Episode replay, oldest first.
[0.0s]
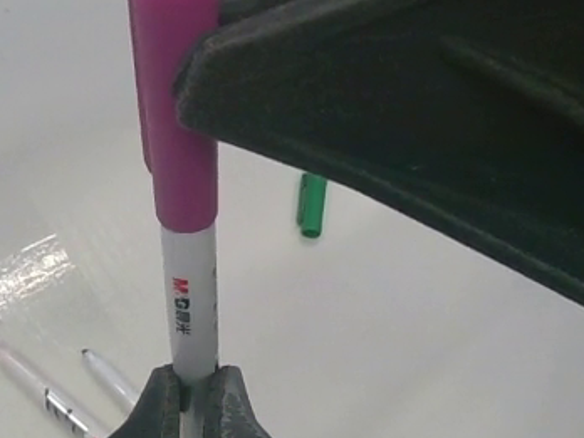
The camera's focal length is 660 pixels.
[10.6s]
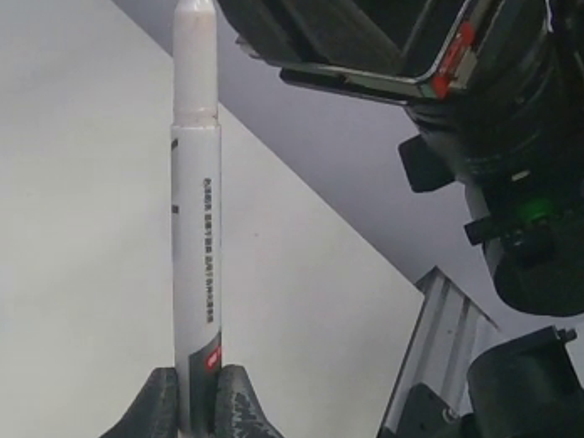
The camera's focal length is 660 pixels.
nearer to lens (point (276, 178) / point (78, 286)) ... point (78, 286)
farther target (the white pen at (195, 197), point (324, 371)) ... point (324, 371)
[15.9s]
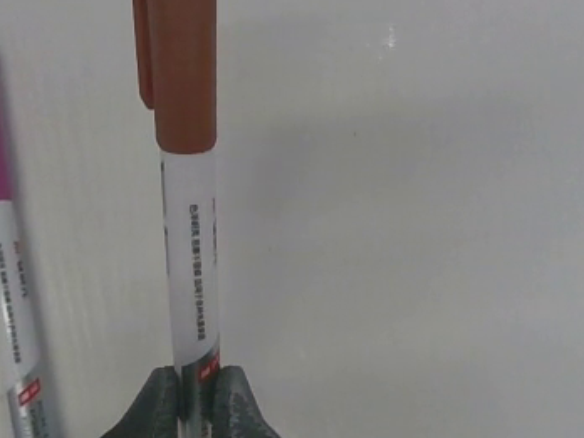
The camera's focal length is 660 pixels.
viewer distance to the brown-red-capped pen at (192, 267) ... 0.124 m
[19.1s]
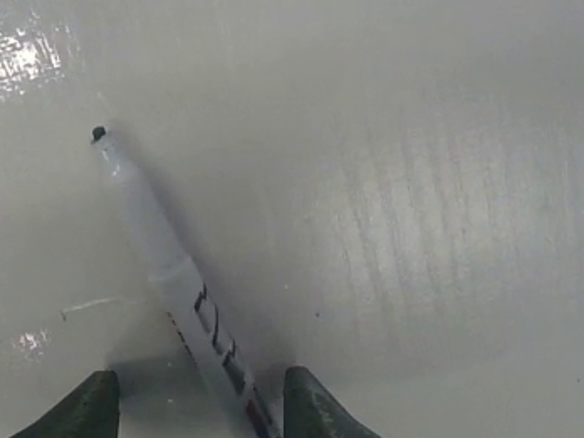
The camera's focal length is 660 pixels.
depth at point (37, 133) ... 0.125 m
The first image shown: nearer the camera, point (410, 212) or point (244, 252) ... point (410, 212)
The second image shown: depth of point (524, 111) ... 0.243 m
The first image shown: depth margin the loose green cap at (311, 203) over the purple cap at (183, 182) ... 0.255 m
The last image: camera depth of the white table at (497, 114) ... 0.135 m
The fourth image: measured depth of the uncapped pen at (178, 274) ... 0.137 m
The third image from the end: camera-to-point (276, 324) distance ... 0.497 m
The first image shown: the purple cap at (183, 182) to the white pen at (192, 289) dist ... 0.025 m
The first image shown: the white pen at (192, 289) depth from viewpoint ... 0.121 m
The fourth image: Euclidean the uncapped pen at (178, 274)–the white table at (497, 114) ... 0.072 m
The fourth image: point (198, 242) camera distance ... 0.135 m
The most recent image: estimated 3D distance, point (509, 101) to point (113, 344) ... 0.097 m
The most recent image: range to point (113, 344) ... 0.141 m
